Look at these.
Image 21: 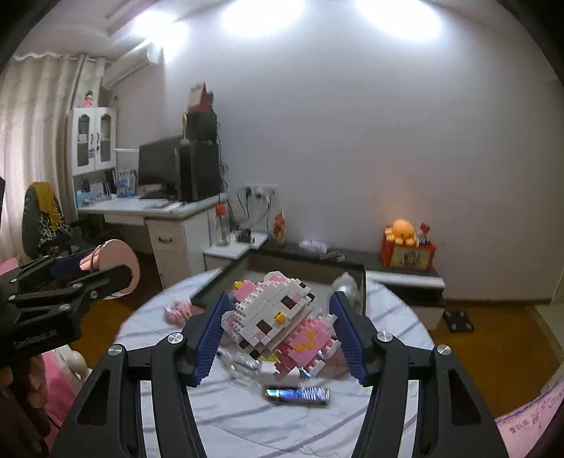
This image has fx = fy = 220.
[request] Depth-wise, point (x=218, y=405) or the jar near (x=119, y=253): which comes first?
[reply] Between point (x=218, y=405) and the jar near (x=119, y=253), the one that comes first in depth is the jar near (x=119, y=253).
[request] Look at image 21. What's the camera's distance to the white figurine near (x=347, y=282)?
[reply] The estimated depth of the white figurine near (x=347, y=282) from the camera is 38.7cm.
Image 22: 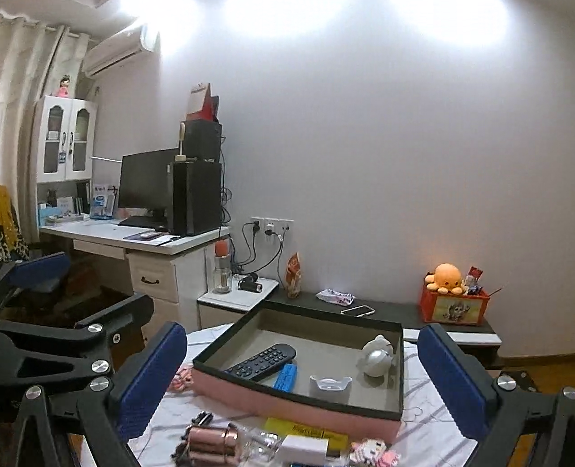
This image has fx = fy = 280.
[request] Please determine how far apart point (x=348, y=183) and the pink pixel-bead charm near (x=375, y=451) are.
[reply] The pink pixel-bead charm near (x=375, y=451) lies at a distance from point (x=348, y=183) of about 123.7cm.
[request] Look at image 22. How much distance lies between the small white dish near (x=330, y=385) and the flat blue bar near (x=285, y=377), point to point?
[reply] The Euclidean distance from the small white dish near (x=330, y=385) to the flat blue bar near (x=285, y=377) measures 8.6cm.
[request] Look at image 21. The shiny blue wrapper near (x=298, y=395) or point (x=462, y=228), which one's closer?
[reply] Checking point (x=462, y=228) against the shiny blue wrapper near (x=298, y=395), the one with less depth is the shiny blue wrapper near (x=298, y=395).
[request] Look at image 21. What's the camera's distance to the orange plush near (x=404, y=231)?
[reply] In camera coordinates, the orange plush near (x=404, y=231) has a depth of 106.7cm.
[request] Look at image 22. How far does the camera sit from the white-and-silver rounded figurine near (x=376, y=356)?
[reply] Relative to the camera, the white-and-silver rounded figurine near (x=376, y=356) sits at a depth of 36.8cm.
